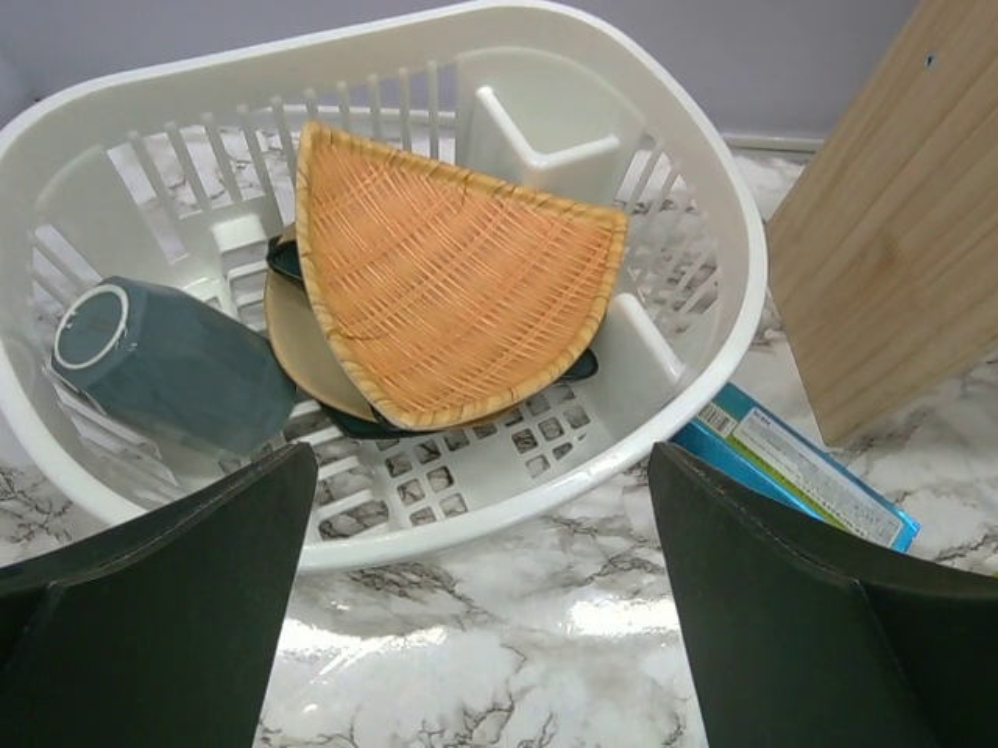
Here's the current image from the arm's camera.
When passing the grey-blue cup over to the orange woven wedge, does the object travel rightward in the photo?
yes

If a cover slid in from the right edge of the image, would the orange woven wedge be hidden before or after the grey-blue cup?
before

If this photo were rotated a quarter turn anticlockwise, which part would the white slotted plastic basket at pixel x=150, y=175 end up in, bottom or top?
bottom

